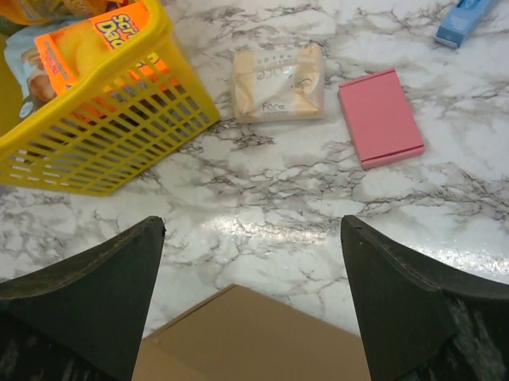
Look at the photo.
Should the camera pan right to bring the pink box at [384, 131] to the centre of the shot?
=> yes
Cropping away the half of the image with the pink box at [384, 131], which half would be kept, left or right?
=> left
